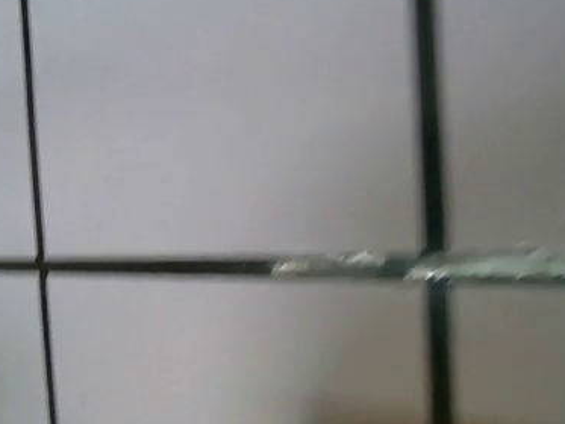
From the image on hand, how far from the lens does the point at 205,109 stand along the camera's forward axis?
4.26 inches

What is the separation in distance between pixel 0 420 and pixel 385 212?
12.9 centimetres

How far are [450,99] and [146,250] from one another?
66 mm

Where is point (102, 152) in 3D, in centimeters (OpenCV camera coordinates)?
(-3.8, -1.3, 12.7)

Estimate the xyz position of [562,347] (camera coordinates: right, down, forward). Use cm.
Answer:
(3.4, 1.7, 7.3)

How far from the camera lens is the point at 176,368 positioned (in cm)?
11.4

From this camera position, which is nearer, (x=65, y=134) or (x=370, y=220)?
(x=370, y=220)

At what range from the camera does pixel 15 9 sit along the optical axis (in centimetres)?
14.5

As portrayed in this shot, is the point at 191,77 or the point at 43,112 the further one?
the point at 43,112

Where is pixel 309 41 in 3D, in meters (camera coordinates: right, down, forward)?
(0.004, -0.026, 0.094)

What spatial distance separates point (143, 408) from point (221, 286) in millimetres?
36

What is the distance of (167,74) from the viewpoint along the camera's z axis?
0.374 feet

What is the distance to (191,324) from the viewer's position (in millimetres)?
112

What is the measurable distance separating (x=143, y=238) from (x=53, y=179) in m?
0.034

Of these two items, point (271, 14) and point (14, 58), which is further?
point (14, 58)

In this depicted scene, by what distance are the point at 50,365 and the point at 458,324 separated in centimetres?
10.3

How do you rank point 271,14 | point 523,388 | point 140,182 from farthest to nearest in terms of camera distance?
point 140,182 → point 271,14 → point 523,388

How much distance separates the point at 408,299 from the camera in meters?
0.085

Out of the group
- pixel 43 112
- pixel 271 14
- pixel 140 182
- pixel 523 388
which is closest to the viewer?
pixel 523 388

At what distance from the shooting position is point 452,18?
8.1 centimetres

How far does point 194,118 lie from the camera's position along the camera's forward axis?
0.110 meters

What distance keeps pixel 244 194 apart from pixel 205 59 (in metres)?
0.026

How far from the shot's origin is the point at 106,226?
126mm
